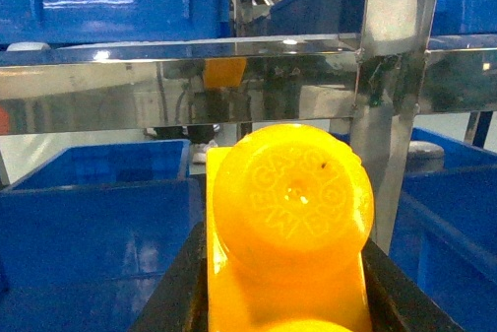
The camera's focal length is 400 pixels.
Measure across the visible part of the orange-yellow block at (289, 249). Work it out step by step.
Physical size ≈ 2.8 cm
Edge pixels: (207, 251), (361, 249)
Apparent size = √((361 - 207)² + (251 - 249)²) = 154 px
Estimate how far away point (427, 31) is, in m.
0.22
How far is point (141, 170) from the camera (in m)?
1.10
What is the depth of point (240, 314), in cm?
6.8
